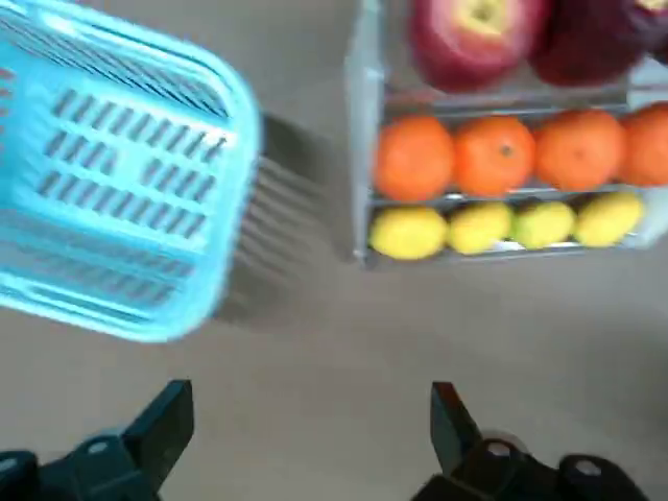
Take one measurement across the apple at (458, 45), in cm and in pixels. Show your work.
Actual size ≈ 7.3 cm
Opposite edges: (410, 45), (535, 45)
Size in the image = 535 - 410 = 125 px
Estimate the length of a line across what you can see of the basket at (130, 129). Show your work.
Actual size ≈ 23.4 cm
Opposite edges: (130, 25), (130, 338)
Size in the image = 338 - 25 = 313 px
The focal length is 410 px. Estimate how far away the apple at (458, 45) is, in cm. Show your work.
Distance = focal length · actual size / size in the image = 410 · 7.3 / 125 = 23.9 cm
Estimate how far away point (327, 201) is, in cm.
49.3
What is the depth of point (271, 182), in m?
0.485
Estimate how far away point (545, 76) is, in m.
0.268
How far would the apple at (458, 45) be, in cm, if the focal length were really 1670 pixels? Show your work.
Distance = focal length · actual size / size in the image = 1670 · 7.3 / 125 = 97.5 cm
